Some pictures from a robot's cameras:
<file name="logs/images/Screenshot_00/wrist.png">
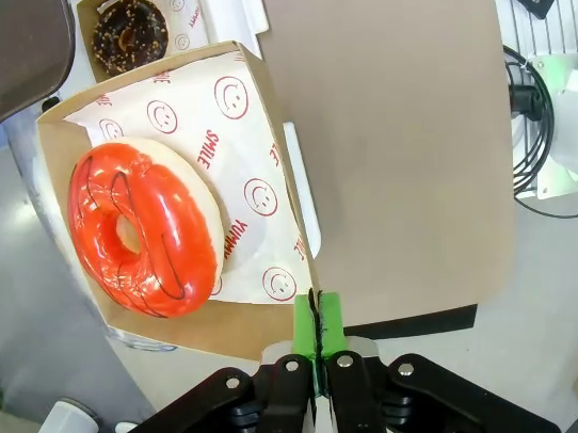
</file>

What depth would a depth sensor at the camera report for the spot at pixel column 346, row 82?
40.5 centimeters
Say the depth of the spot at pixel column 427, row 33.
38.4 centimeters
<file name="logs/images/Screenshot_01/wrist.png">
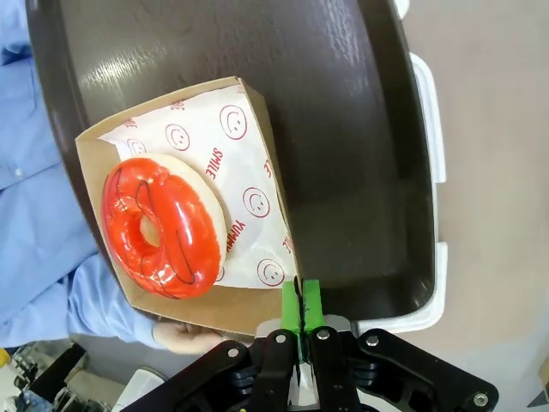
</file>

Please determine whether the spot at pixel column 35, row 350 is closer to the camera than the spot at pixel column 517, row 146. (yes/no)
no
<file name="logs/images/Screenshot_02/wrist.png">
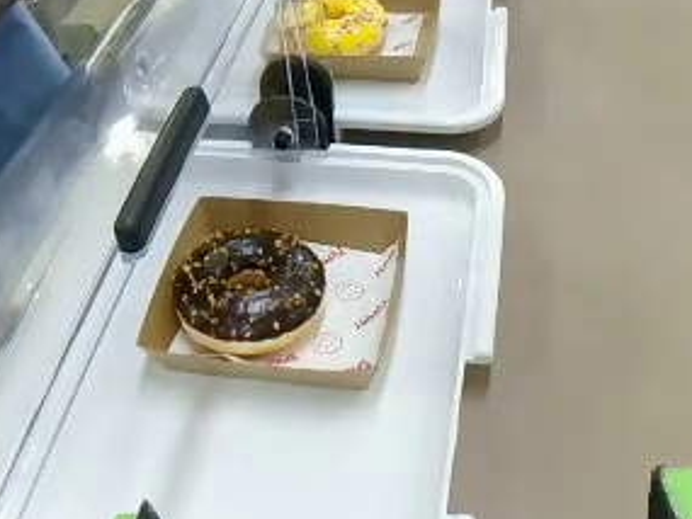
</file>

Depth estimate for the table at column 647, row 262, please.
62.3 centimeters
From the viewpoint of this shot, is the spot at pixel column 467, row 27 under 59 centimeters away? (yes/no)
no
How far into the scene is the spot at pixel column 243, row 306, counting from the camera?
52.8 centimeters
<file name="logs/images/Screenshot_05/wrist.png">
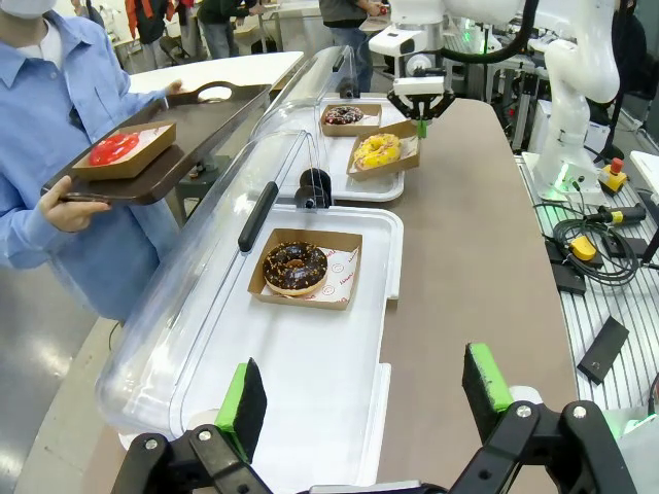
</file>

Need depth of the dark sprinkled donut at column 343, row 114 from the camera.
86.4 centimeters
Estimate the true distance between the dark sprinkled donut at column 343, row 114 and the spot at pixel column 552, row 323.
65.4 centimeters
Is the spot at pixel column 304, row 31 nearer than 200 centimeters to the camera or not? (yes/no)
no
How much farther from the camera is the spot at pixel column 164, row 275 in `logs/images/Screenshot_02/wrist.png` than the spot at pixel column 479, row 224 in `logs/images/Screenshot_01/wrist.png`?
11.4 centimeters
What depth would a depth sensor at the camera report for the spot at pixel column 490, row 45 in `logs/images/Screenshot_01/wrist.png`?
32.9 centimeters
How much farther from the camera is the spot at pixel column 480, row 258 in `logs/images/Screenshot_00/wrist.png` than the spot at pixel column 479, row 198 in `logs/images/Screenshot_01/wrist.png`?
7.9 centimeters
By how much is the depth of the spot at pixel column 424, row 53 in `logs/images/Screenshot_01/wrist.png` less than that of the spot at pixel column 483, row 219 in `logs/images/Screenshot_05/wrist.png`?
31.6 centimeters
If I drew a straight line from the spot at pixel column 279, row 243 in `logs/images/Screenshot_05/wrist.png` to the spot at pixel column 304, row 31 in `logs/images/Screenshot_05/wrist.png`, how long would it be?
385.5 centimeters
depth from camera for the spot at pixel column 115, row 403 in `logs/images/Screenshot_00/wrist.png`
185.2 centimeters
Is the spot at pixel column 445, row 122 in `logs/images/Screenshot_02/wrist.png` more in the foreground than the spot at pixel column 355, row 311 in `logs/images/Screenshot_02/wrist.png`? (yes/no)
no
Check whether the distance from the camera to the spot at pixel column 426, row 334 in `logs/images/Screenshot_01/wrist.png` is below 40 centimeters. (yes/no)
no
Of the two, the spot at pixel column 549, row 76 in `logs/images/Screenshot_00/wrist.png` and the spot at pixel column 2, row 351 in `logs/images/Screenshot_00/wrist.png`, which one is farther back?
the spot at pixel column 2, row 351 in `logs/images/Screenshot_00/wrist.png`
